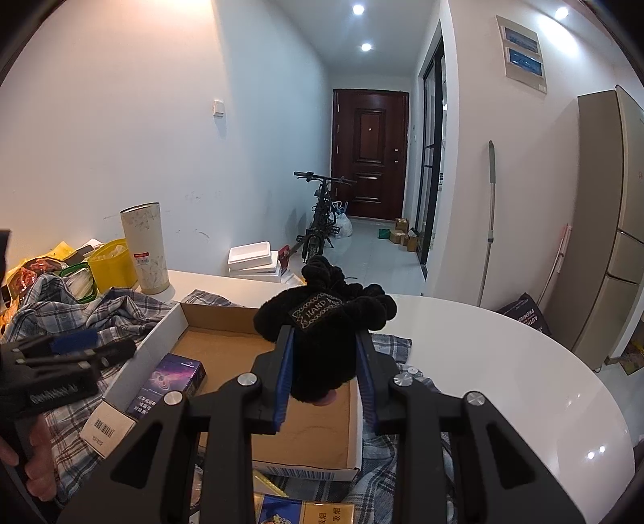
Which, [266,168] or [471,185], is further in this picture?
[266,168]

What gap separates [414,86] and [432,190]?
6.223 feet

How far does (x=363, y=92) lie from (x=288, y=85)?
211.1 centimetres

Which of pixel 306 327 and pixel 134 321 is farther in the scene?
pixel 134 321

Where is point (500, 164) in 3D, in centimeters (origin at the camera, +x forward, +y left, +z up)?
(101.4, -99.7, 58.4)

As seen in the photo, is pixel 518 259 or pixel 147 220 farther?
pixel 518 259

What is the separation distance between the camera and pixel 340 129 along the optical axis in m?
3.563

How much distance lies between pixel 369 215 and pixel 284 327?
4118mm

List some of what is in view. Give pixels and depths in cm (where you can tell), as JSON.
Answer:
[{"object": "blue cigarette pack", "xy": [169, 387]}, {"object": "shallow cardboard box", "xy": [161, 334], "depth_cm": 25.7}, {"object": "tall cream cup", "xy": [145, 248], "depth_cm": 36.6}, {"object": "black fuzzy glove", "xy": [326, 322], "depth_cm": 11.2}, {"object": "yellow-blue carton", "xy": [306, 512]}, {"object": "yellow tub", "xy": [112, 262], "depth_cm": 35.4}]

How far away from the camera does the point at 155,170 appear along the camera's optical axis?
78.5 centimetres

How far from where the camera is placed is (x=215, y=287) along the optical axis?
0.448 meters

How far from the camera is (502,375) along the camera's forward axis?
0.800 feet

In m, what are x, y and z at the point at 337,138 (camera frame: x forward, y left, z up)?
(3.631, -0.269, 2.139)

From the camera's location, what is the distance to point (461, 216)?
3.925ft

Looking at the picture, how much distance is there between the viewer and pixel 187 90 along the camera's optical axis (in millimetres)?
791

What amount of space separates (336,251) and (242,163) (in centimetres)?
154.3

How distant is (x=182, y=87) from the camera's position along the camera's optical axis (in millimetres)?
750

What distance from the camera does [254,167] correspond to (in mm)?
1587
